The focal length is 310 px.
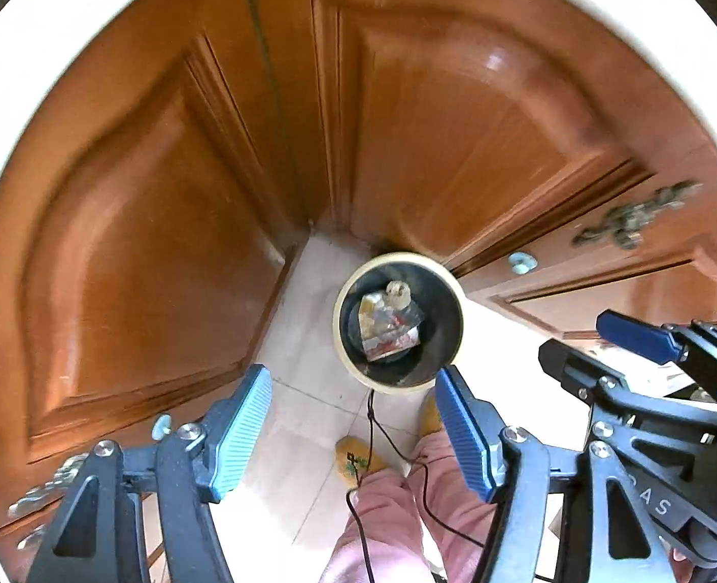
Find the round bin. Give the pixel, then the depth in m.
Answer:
(346, 354), 0.502 m

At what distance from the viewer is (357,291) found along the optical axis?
0.614 meters

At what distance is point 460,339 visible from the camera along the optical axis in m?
0.532

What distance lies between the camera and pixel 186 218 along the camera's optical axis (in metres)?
0.224

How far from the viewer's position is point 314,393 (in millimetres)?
718

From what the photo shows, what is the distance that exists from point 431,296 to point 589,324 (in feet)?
1.089

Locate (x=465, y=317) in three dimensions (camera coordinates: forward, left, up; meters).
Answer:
(0.532, -0.188, -0.045)

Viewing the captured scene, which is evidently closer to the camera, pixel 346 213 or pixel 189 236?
pixel 189 236

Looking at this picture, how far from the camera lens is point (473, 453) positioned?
74mm

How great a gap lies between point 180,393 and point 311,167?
34.4cm

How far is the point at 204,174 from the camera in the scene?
22.1cm

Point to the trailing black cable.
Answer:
[371,412]

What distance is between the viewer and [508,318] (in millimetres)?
733

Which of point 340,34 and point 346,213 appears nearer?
point 340,34

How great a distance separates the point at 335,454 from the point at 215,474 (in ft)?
2.374

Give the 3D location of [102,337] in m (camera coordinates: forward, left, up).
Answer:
(0.160, 0.174, -0.032)

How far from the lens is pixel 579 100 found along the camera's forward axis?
128mm

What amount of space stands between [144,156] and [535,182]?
295 mm

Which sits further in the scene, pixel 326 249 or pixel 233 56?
pixel 326 249
